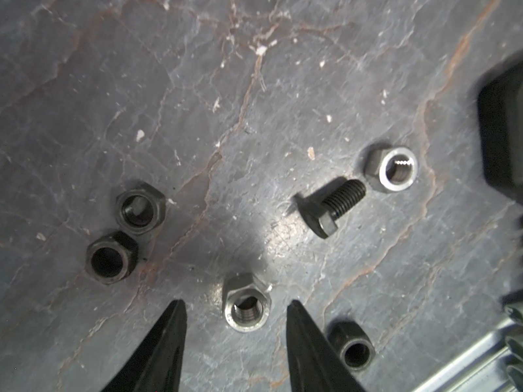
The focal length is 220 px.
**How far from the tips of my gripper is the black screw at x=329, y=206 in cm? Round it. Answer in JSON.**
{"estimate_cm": 7}

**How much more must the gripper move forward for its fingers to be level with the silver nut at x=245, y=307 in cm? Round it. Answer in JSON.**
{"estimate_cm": 2}

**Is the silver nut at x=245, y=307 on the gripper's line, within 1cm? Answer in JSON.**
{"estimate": false}

